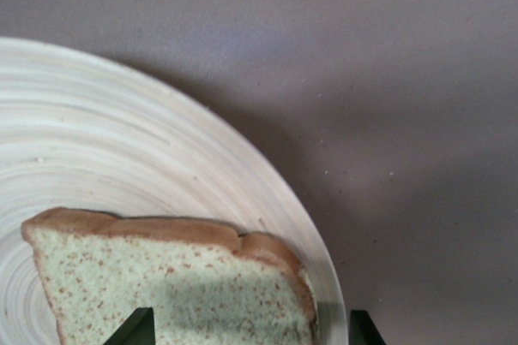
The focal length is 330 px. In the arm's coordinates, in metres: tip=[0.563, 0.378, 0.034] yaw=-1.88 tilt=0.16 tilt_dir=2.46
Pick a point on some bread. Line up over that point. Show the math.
Bread: pixel (229, 297)
Spot straight below the gripper: (254, 317)
Offset right in the image ≈ -0.010 m
Offset up in the image ≈ 0.016 m
Image right, in the arm's axes = (cos(yaw), sin(yaw)) = (cos(-1.88), sin(-1.88)) = (-0.304, -0.953)
Image up, in the arm's axes = (-sin(yaw), cos(yaw)) = (0.953, -0.304)
Move = offset right × image right + offset up × image up = -0.010 × (-0.304, -0.953) + 0.016 × (0.953, -0.304) = (0.018, 0.005) m
Target = tip + move = (0.563, 0.378) + (0.018, 0.005) = (0.581, 0.383) m
Distance to move = √(0.018² + 0.005²) = 0.019 m
Lined up before moving (within 0.02 m)? 0.019 < 0.02, so yes
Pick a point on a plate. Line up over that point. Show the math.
Plate: pixel (98, 135)
Spot straight below the gripper: (254, 317)
Offset right in the image ≈ -0.069 m
Offset up in the image ≈ 0.089 m
Image right, in the arm's axes = (cos(yaw), sin(yaw)) = (cos(-1.88), sin(-1.88)) = (-0.304, -0.953)
Image up, in the arm's axes = (-sin(yaw), cos(yaw)) = (0.953, -0.304)
Move = offset right × image right + offset up × image up = -0.069 × (-0.304, -0.953) + 0.089 × (0.953, -0.304) = (0.106, 0.039) m
Target = tip + move = (0.563, 0.378) + (0.106, 0.039) = (0.669, 0.417) m
Distance to move = √(0.106² + 0.039²) = 0.113 m
Lined up before moving (within 0.02 m)? 0.113 ≥ 0.02, so no
